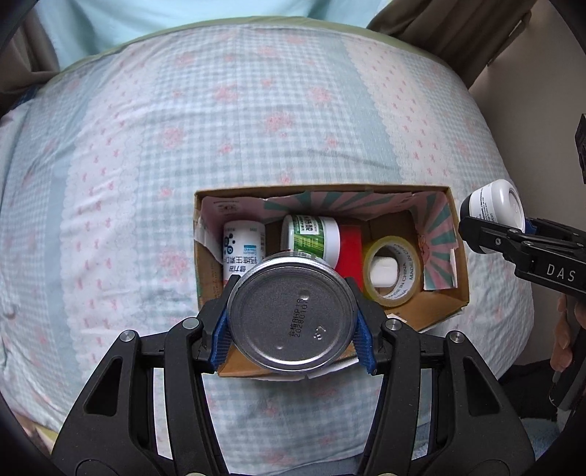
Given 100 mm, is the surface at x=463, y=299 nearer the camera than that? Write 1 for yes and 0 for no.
0
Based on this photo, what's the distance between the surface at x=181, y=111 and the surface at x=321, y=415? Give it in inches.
~20.5 in
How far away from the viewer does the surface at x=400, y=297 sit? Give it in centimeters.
~26.4 cm
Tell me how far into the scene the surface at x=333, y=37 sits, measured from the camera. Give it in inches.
~16.2 in
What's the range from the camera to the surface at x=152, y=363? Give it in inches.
~2.4 in
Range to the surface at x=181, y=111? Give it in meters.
~0.308 m
